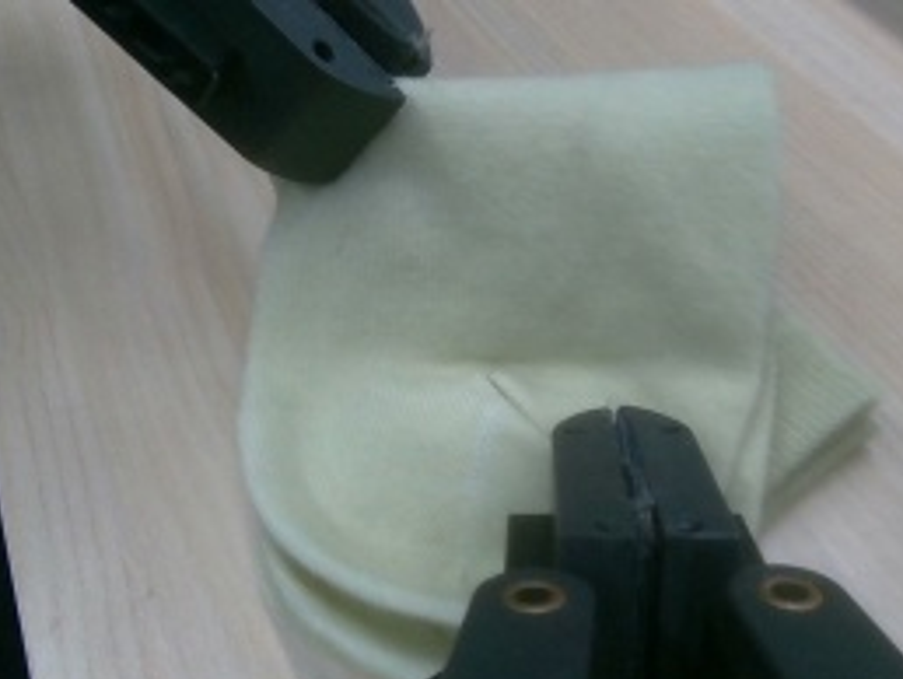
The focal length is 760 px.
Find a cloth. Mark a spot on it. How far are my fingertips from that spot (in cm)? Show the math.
Where the fingertips would meet: pixel (604, 464), depth ≈ 11.2 cm
Cloth: pixel (516, 281), depth ≈ 10.0 cm
Ahead = object depth − fingertip depth = 10.0 − 11.2 = -1.2 cm
Right of the fingertips ≈ -1.3 cm
Down from the fingertips ≈ -2.5 cm
Straight-line distance = √(ahead² + right² + down²) = √((-1.2)² + (-1.3)² + (-2.5)²) = 3.1 cm
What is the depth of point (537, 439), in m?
0.101
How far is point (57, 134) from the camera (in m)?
0.189
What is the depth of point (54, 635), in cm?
12.4
